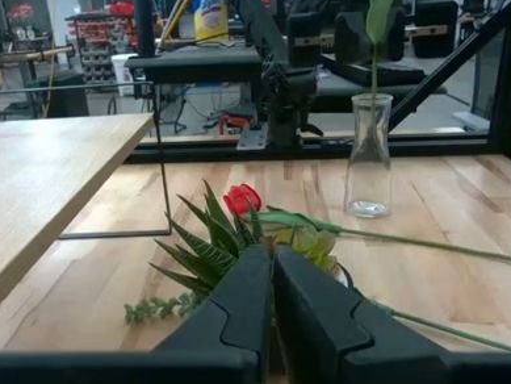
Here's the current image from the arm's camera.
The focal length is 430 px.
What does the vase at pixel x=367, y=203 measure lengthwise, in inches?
6.2 inches.
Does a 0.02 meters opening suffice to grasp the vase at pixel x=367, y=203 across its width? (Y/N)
N.
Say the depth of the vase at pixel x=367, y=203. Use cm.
55.1 centimeters.
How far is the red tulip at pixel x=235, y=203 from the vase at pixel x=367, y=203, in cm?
17.0 centimeters.
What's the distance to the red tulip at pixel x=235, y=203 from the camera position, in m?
0.554 meters.
